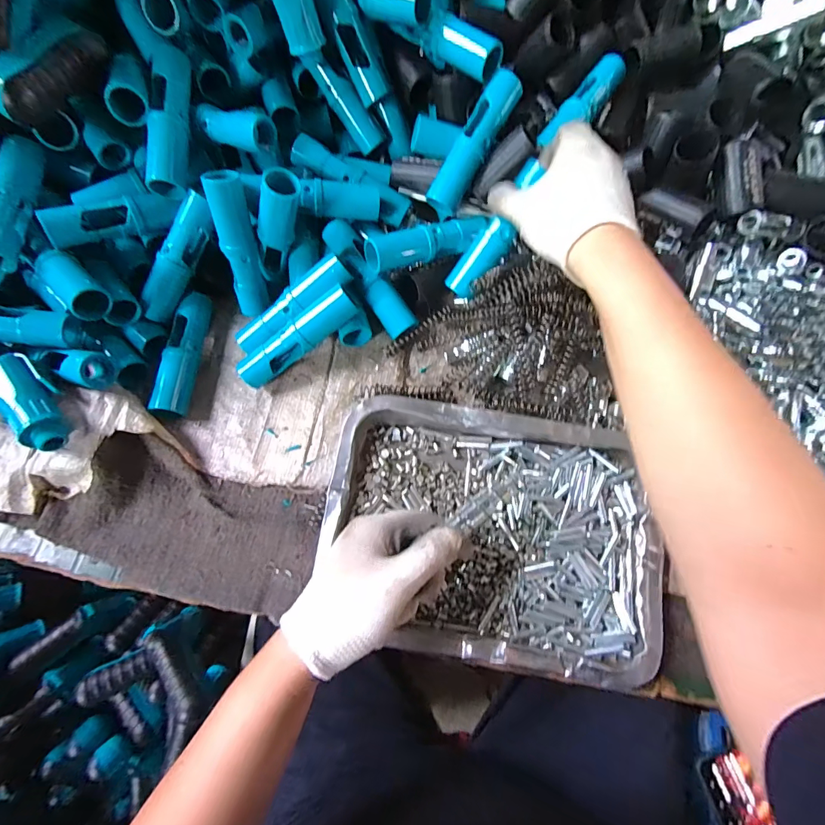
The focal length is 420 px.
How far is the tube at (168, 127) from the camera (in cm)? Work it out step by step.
Edge pixels: (171, 45), (165, 194)
Real size ≈ 12.6 cm
Size in the image = √((171 − 165)² + (194 − 45)²) = 149 px
Distance = focal length × real size / size in the image = 420 × 12.6 / 149 = 35.5 cm
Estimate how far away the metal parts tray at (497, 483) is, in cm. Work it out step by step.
Edge pixels: (322, 515), (662, 572)
Real size ≈ 26.9 cm
Size in the image = √((662 − 322)² + (572 − 515)²) = 345 px
Distance = focal length × real size / size in the image = 420 × 26.9 / 345 = 32.7 cm
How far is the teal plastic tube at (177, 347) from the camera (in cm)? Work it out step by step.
Edge pixels: (198, 292), (165, 413)
Real size ≈ 11.5 cm
Size in the image = √((198 − 165)² + (413 − 292)²) = 125 px
Distance = focal length × real size / size in the image = 420 × 11.5 / 125 = 38.6 cm
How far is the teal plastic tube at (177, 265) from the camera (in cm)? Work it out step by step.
Edge pixels: (205, 199), (148, 319)
Real size ≈ 11.9 cm
Size in the image = √((205 − 148)² + (319 − 199)²) = 133 px
Distance = focal length × real size / size in the image = 420 × 11.9 / 133 = 37.6 cm
